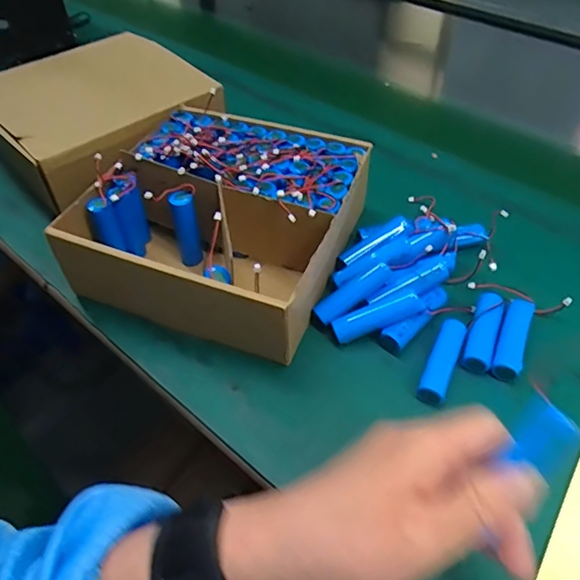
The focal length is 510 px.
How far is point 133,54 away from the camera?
593 mm

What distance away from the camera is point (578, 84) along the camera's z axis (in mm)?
1606

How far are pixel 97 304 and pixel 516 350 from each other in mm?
333

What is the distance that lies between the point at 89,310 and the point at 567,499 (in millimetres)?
372

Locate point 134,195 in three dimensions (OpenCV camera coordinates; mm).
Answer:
(-124, -75, 401)

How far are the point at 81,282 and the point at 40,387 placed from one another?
3.040 feet

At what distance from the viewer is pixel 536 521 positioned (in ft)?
0.966

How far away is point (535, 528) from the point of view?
0.956ft

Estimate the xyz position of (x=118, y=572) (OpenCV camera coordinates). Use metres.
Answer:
(-0.079, 0.131, 0.234)

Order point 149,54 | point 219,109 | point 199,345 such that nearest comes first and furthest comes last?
point 199,345 < point 219,109 < point 149,54

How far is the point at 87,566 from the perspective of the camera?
23.0 centimetres

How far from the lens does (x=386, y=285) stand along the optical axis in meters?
0.393

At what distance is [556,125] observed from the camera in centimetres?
168.7

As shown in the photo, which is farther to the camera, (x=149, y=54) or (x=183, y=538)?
(x=149, y=54)

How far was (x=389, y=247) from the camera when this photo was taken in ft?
1.326

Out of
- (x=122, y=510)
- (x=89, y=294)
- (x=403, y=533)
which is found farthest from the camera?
(x=89, y=294)

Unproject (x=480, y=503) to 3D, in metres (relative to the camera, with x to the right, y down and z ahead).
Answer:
(0.079, 0.088, 0.209)

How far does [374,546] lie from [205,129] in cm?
37.0

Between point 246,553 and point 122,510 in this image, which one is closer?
point 246,553

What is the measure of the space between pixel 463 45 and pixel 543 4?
0.278 meters

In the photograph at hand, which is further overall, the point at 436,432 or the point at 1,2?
the point at 1,2

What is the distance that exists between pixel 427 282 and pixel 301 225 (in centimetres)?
11.0

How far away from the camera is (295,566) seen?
0.200 meters
